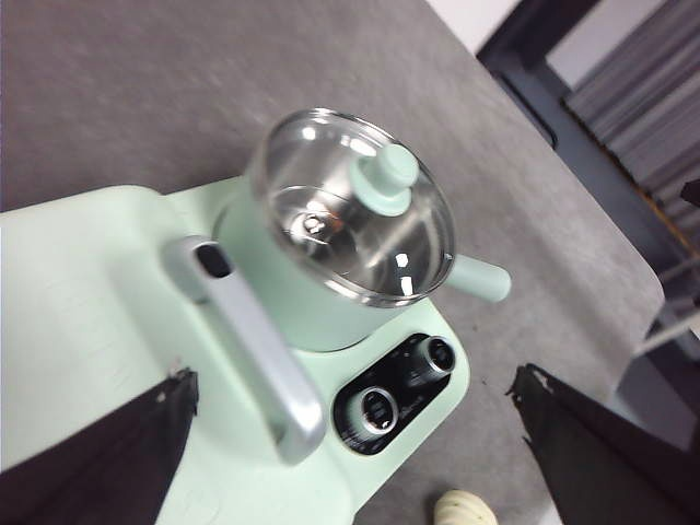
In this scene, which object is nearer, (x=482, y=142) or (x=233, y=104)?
(x=233, y=104)

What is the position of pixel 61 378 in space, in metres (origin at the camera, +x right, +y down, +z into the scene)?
(-0.147, 0.057, 0.247)

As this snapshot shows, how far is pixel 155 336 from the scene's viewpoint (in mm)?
281

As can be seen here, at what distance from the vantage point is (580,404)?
0.10 metres

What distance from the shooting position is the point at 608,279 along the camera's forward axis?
76.8cm

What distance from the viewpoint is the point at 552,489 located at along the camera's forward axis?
0.343ft

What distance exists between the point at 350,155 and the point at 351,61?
388mm

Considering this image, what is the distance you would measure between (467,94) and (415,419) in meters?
0.63

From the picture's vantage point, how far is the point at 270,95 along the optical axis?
577 millimetres

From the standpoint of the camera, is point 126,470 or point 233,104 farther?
point 233,104

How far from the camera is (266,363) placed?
269 millimetres

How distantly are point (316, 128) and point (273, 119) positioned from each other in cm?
21.8

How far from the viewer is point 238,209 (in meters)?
0.33

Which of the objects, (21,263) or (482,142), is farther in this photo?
(482,142)

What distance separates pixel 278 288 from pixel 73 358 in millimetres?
117

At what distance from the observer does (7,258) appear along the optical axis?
26.2cm

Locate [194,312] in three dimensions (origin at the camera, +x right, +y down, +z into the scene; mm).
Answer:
(-98, 30, 299)

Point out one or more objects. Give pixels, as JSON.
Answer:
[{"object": "steamer", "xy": [350, 230]}, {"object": "ridged bun", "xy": [464, 510]}]
